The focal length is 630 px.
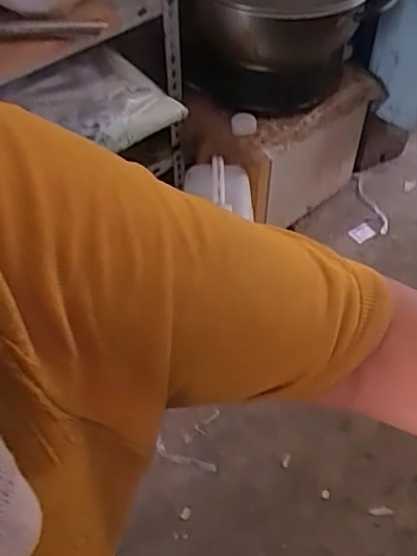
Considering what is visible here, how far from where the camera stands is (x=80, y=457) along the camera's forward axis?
25.5 centimetres

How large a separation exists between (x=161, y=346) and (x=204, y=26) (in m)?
0.936

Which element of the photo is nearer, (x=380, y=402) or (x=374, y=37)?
(x=380, y=402)

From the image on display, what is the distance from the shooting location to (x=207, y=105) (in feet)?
3.766

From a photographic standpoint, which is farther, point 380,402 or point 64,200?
point 380,402

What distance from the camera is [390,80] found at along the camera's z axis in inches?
48.63

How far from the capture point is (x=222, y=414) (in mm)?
1067

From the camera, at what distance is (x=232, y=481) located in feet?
3.293

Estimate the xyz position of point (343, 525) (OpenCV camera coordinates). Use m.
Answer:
(0.213, 0.393, 0.955)

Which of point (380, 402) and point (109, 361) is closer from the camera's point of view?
point (109, 361)

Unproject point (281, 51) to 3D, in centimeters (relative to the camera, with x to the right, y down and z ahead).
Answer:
(11.9, -36.6, 103.4)

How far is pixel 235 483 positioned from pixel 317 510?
0.139 meters

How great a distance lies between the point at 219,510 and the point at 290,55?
2.440ft

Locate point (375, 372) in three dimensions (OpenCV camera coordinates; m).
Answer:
(0.089, 0.051, 0.326)

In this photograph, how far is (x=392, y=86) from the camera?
1.234 metres

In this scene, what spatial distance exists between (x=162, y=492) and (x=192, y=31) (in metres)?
0.769

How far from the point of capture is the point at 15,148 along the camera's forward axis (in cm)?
21.0

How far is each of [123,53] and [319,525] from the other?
795mm

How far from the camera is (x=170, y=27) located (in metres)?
1.044

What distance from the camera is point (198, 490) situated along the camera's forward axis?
0.994 m

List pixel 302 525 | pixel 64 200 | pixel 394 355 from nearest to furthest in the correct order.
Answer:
pixel 64 200 → pixel 394 355 → pixel 302 525

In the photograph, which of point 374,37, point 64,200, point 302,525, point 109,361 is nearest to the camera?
point 64,200

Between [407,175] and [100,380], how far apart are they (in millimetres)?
1380
